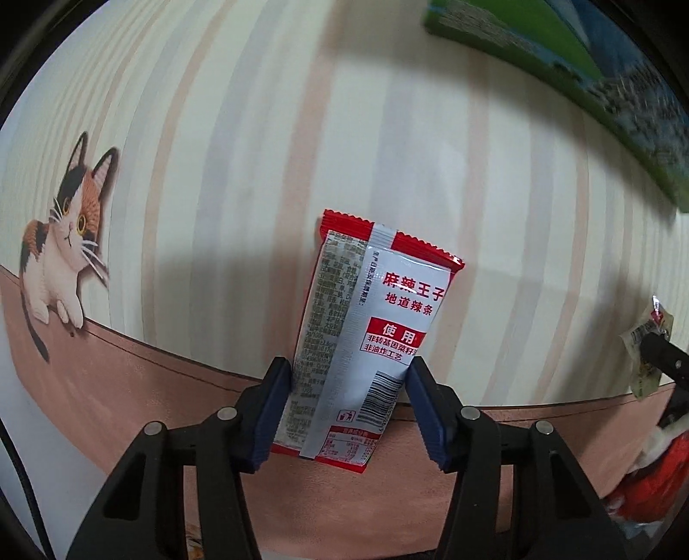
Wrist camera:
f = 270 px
Question: Give me the range from the camera to pixel column 562, row 220.
Answer: 97 mm.

Question: hey which is further back, pixel column 200, row 395 or pixel column 528, row 131
Answer: Pixel column 200, row 395.

Question: Please tell me the depth of pixel column 320, row 477 as seen from the camera.
Answer: 135 mm.

Question: How far from the camera would you say pixel column 369, row 441 is?
Answer: 121 mm.

